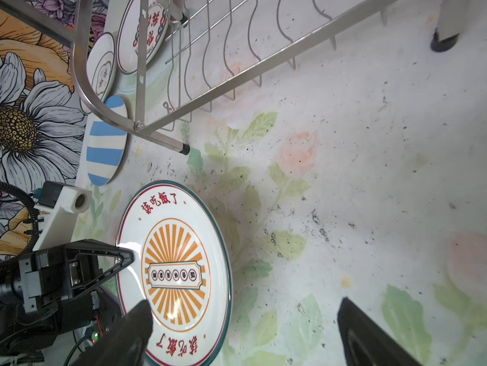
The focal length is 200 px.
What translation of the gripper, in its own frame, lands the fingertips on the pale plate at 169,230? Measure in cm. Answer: 9.5 to the left, 6.7 down, 14.5 forward
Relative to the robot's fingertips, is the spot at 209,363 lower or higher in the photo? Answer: lower
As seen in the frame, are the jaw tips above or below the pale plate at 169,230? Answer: below
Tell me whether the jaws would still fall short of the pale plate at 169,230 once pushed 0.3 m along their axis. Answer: no
